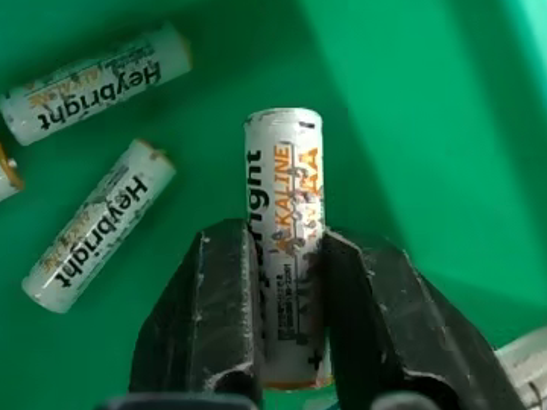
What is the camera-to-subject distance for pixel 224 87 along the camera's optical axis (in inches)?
6.77

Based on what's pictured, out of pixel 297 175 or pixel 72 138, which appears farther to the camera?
pixel 72 138

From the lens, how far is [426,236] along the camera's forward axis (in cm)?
17.2

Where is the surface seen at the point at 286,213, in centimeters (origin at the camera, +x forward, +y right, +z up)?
(10.1, 0.2, -0.1)

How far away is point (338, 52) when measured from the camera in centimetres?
16.9

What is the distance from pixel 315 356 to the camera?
101 millimetres

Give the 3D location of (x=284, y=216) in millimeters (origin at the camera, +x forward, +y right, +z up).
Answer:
(101, 2, -2)

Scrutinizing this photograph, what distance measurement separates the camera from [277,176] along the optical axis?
103 mm

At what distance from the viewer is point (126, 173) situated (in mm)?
157

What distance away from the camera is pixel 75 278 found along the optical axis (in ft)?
0.506

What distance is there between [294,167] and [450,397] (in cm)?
4.9

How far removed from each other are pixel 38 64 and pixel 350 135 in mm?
90

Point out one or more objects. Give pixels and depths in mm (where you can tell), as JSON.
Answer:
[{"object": "white battery", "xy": [283, 245], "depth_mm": 100}, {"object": "green bin", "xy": [418, 63]}]

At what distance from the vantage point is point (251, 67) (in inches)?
6.82

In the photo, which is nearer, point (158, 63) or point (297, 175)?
point (297, 175)

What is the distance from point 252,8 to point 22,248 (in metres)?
0.094

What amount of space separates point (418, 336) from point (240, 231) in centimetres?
3.5
